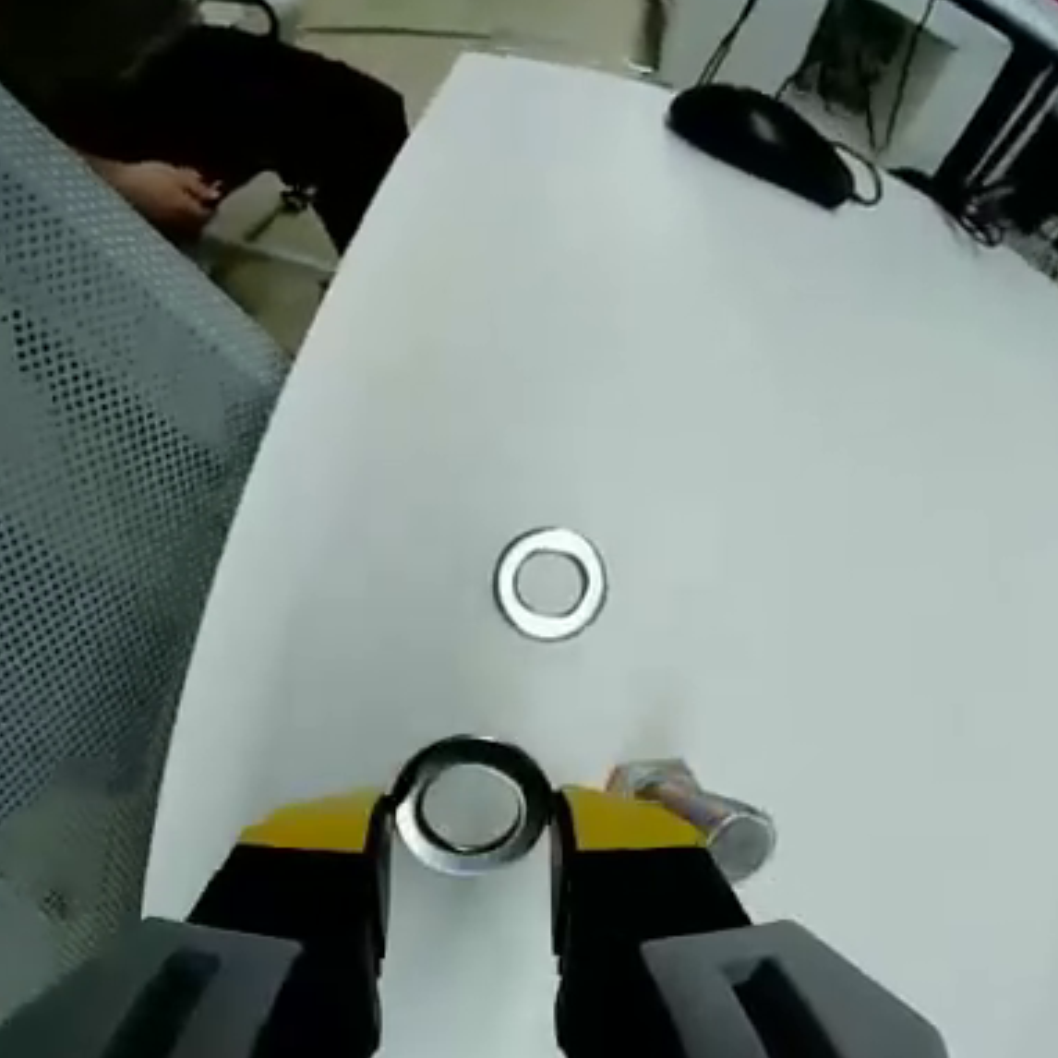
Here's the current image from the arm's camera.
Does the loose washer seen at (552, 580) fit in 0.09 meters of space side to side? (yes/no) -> Yes.
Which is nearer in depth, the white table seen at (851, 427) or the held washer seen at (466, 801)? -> held washer
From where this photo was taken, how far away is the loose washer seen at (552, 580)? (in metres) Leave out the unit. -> 0.189
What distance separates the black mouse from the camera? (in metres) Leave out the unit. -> 0.231
